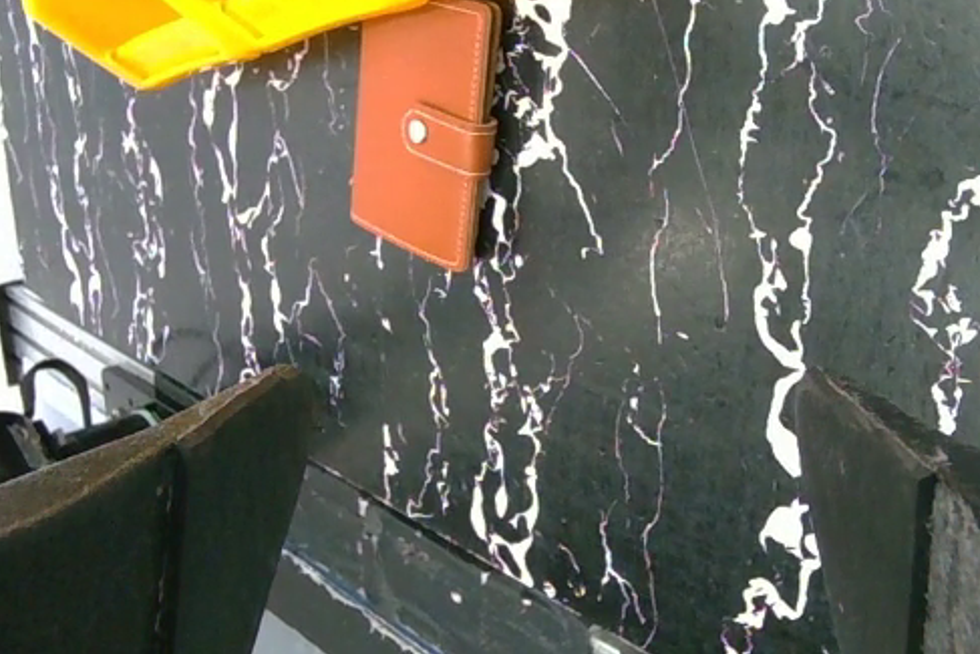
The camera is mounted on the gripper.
Quick one: lateral offset from the jaws to the card holder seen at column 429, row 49? A rough figure will do.
52 mm left

How far must the end effector move forward until its tips are level with the card holder? A rough figure will do.
200 mm

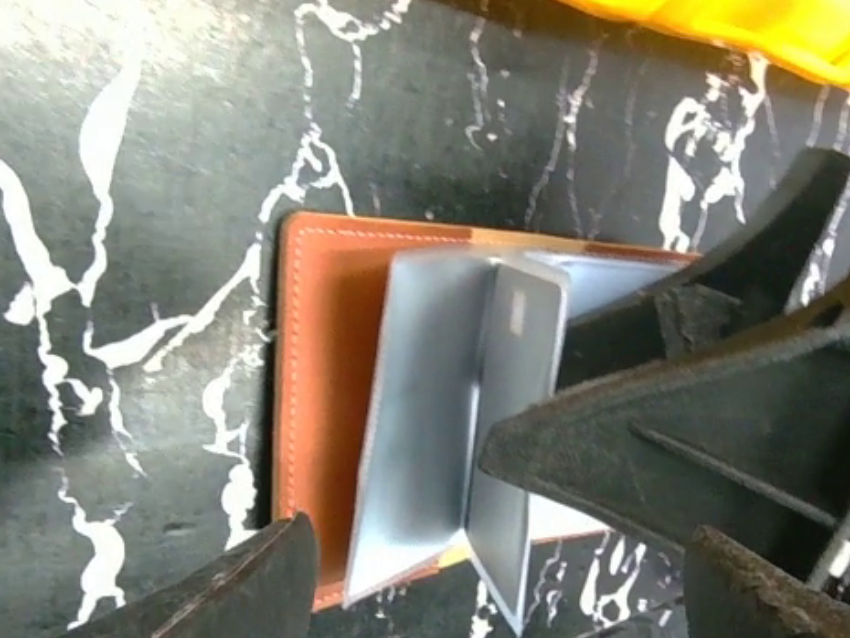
Quick one: lateral offset from the jaws to the wallet? A rough figure will do.
38 mm left

How far must the end effector move forward until its tips are level with the wallet? A rough figure will do.
74 mm

